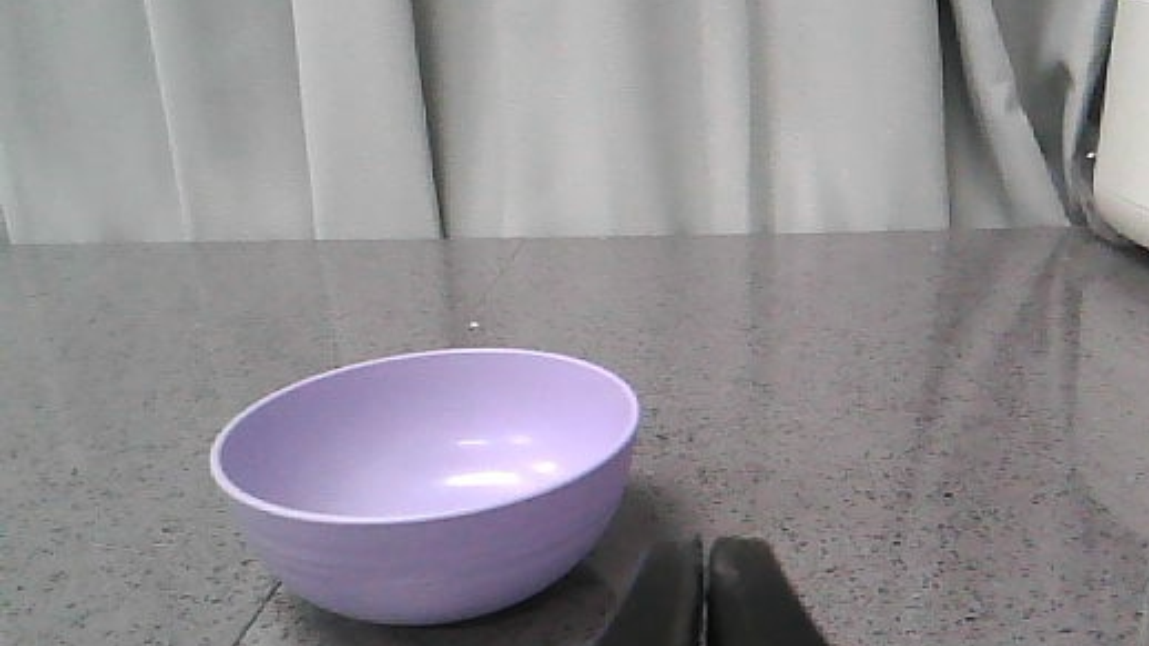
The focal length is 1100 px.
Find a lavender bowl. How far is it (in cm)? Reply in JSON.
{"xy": [426, 487], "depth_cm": 40.6}
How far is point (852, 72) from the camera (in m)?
0.79
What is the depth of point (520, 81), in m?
0.81
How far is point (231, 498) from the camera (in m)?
0.32
